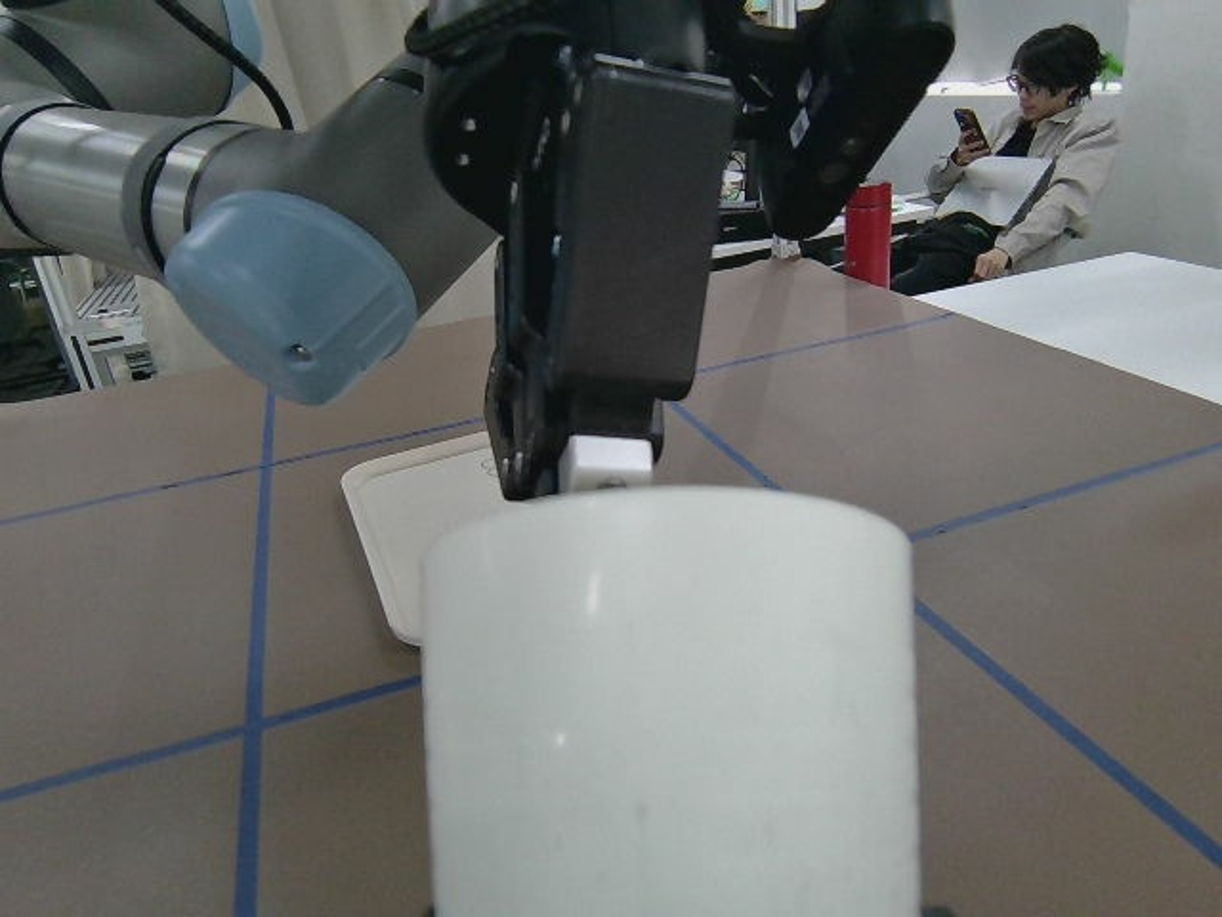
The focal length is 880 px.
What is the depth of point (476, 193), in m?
0.238
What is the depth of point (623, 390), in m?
0.187
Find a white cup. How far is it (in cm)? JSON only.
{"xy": [673, 707], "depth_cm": 12.7}
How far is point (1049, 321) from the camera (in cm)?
128.9
